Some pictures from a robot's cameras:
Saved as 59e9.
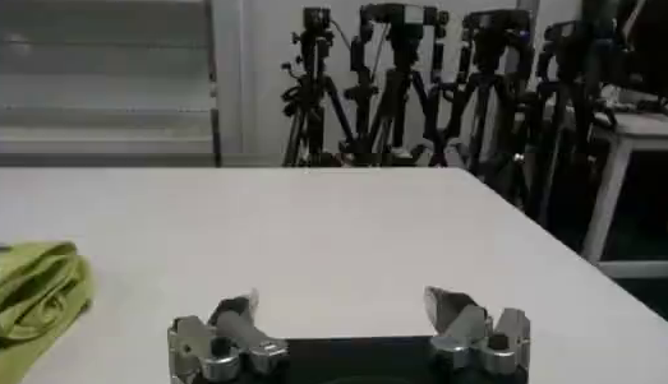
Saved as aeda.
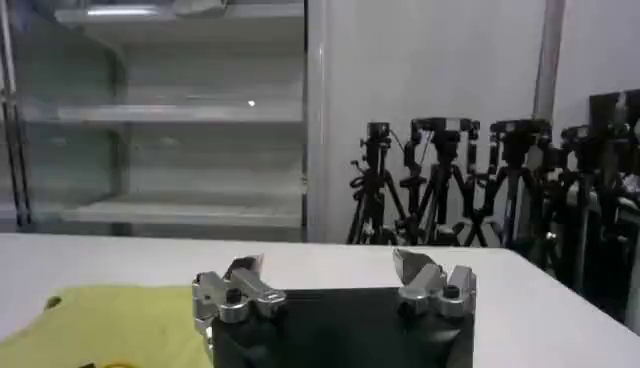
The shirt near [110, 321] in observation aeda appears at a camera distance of 0.40 meters.
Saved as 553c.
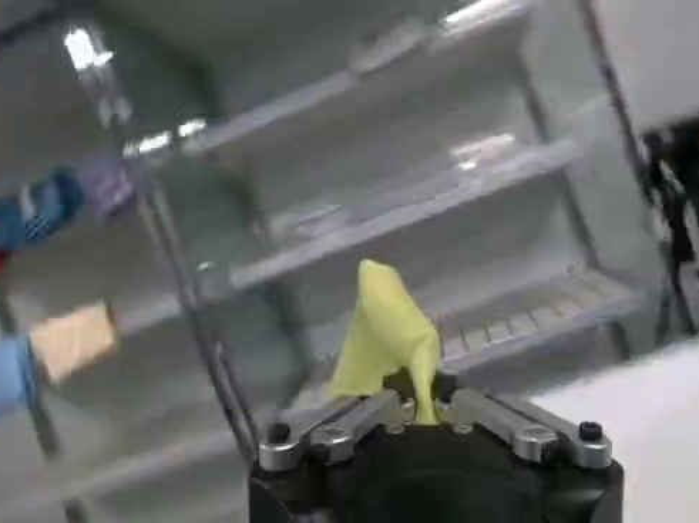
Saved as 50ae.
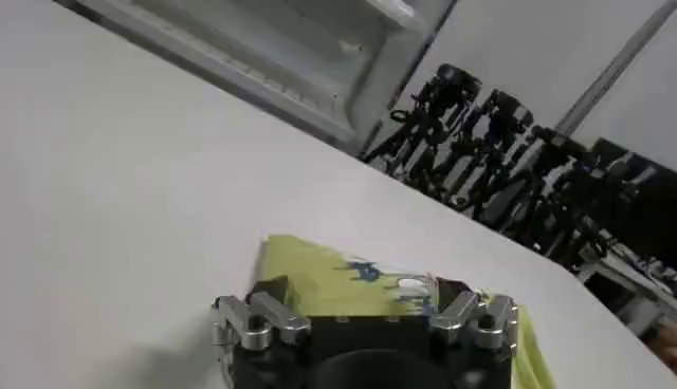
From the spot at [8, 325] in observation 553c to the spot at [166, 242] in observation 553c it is 1.07 meters.
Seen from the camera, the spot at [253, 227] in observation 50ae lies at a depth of 0.30 meters.
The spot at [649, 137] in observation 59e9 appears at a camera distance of 1.22 meters.
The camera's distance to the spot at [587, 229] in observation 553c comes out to 1.25 meters.
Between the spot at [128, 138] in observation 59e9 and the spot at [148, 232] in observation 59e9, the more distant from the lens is the spot at [128, 138] in observation 59e9.
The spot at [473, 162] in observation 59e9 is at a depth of 1.29 meters.
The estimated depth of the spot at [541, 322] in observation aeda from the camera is 0.41 meters.
